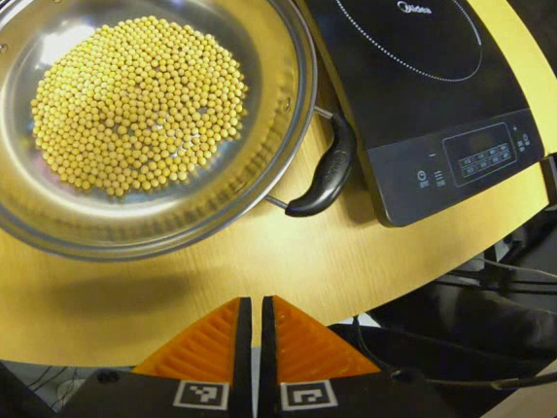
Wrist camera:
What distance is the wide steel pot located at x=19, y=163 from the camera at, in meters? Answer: about 0.187 metres
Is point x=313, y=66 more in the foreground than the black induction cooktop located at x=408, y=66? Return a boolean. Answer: true
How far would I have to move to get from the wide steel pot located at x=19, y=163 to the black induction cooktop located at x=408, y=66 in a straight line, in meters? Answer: about 0.355 metres
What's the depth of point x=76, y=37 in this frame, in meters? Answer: about 0.202 metres
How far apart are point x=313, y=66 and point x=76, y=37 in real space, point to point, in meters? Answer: about 0.224 metres
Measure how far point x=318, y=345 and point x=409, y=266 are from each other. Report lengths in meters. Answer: about 0.225 metres
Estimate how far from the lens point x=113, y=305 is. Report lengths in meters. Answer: about 0.228 metres
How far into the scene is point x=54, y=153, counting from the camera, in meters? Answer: about 0.203 metres
